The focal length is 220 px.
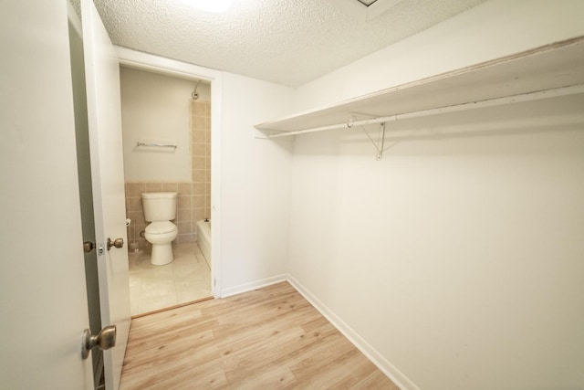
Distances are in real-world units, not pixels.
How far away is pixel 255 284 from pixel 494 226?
6.91 ft

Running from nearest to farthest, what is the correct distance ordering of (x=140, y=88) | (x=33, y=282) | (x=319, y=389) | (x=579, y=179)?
1. (x=33, y=282)
2. (x=579, y=179)
3. (x=319, y=389)
4. (x=140, y=88)

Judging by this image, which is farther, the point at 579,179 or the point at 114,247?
the point at 114,247

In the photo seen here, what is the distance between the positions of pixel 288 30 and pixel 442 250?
5.18 feet

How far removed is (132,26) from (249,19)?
77 cm

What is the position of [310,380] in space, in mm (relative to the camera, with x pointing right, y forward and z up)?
(122, 1442, -1207)

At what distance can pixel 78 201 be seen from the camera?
637 millimetres

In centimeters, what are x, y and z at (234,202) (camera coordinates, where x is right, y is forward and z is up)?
(-57, 219, -7)

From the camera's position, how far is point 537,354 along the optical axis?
0.93 metres

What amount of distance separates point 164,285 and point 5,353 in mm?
2376

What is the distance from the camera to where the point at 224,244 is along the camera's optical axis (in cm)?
220

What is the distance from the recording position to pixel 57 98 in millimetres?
517

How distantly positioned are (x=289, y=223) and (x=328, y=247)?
66 cm

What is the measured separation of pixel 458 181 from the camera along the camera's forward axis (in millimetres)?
1150

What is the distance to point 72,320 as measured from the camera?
21.5 inches

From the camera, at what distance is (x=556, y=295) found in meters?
0.89

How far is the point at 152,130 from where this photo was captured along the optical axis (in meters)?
3.00

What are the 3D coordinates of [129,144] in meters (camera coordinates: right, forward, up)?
(-2.12, 2.88, 0.65)

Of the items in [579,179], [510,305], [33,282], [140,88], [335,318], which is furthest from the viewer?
[140,88]

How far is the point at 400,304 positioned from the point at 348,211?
0.73 m

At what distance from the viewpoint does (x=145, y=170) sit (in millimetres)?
3027

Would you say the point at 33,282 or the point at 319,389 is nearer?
the point at 33,282
